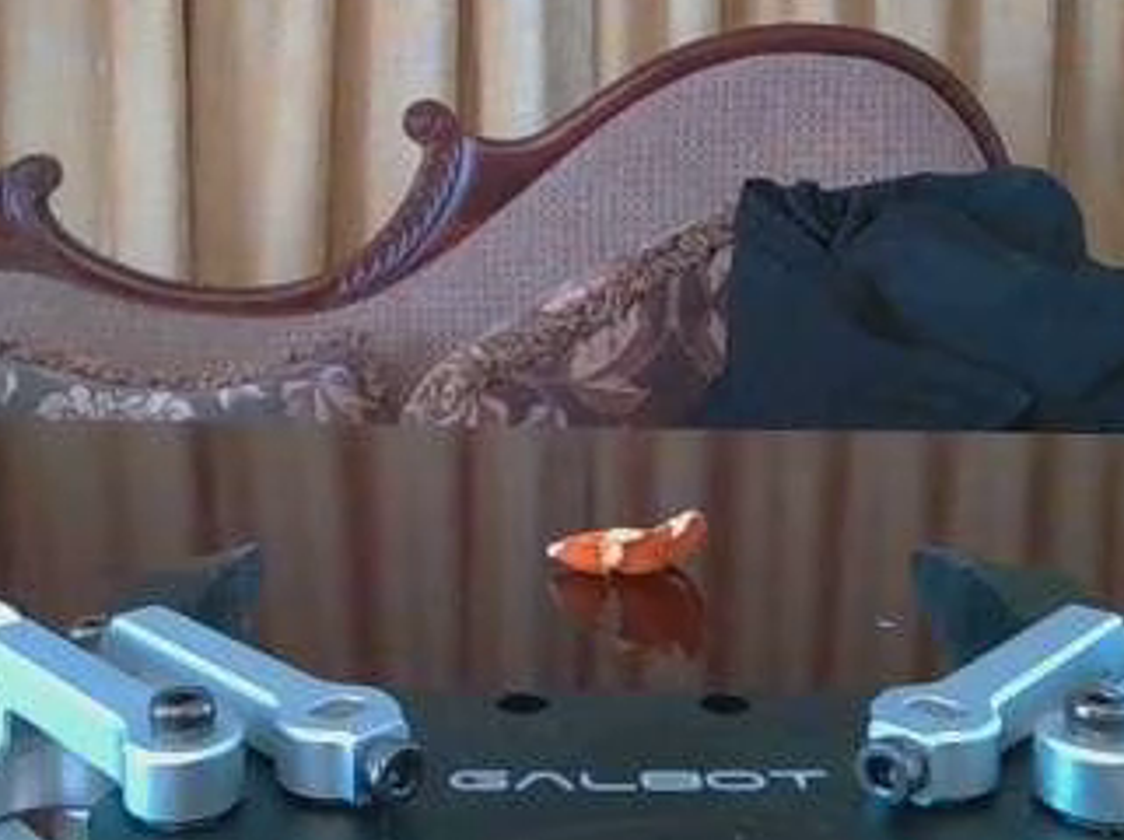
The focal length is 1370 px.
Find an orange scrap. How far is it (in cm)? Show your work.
Pixel: (628, 544)
Edge pixels: (557, 566), (705, 536)
Size in the image = √((705 − 557)² + (566 − 536)²) = 151 px
Actual size ≈ 5.6 cm
Distance from the camera = focal length × actual size / size in the image = 1370 × 5.6 / 151 = 50.8 cm
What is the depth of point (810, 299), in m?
1.241
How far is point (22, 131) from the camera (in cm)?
240.2
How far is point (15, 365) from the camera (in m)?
1.690
